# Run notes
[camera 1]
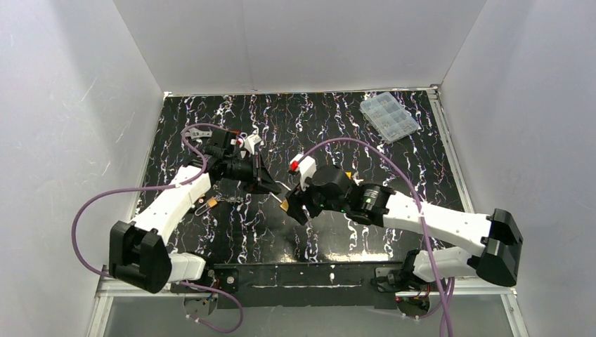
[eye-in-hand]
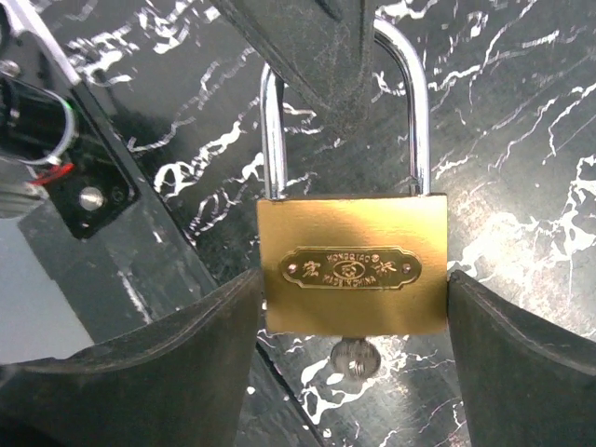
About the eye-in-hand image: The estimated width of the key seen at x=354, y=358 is 0.019 m.
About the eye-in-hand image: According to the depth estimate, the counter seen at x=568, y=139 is 0.293 m from the camera.
